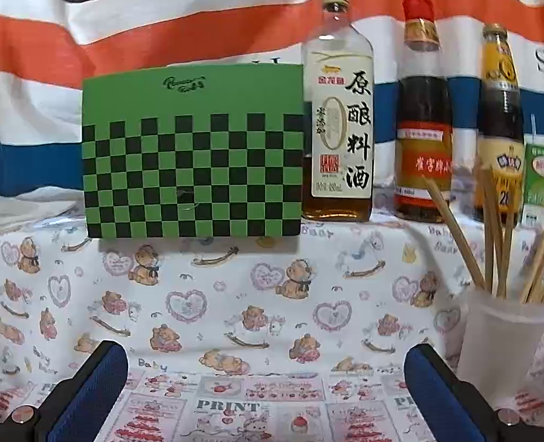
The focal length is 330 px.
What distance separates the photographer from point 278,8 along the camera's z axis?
0.34 m

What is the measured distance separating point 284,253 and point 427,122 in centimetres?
19.2

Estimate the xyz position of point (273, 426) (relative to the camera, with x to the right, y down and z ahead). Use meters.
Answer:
(0.002, 0.158, 0.220)

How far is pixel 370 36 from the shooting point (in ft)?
0.98

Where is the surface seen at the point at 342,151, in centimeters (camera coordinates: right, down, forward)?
(6.3, -6.3, 29.1)

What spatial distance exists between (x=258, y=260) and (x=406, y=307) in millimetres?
150

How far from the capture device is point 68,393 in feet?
0.22

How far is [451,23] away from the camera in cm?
29.7

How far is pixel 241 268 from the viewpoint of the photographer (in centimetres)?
27.1

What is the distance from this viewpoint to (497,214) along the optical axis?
7.36 inches

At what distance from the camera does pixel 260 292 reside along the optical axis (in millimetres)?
277

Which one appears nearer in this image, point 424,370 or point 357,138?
point 424,370

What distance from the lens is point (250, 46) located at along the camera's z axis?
0.35 metres

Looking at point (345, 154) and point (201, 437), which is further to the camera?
point (345, 154)

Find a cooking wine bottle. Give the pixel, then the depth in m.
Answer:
(338, 105), 0.282 m

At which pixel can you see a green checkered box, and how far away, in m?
(193, 151), 0.230 m

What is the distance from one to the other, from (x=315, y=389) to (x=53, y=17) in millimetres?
448

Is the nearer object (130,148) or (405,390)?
(130,148)

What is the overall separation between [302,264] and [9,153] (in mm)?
314
